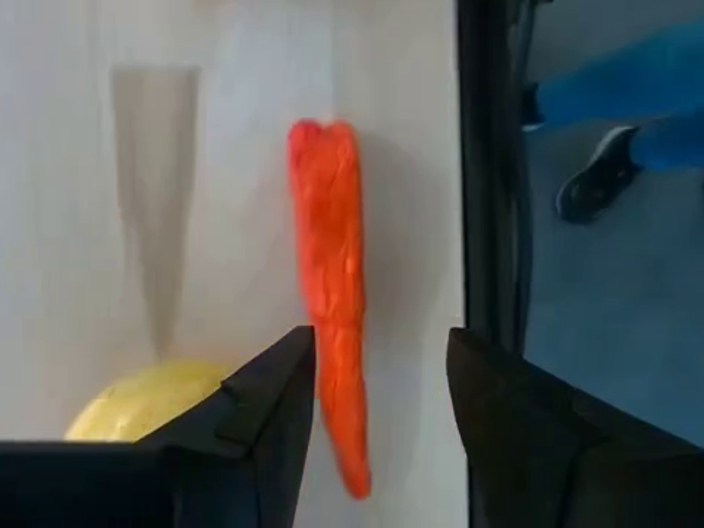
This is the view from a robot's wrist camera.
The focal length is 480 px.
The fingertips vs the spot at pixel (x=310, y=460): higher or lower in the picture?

higher

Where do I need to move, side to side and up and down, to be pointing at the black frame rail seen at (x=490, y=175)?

4.8 centimeters to the right, 2.5 centimeters up

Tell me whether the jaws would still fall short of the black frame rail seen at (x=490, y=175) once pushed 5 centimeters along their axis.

yes

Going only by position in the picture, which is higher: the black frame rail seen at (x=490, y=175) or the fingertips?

the black frame rail seen at (x=490, y=175)

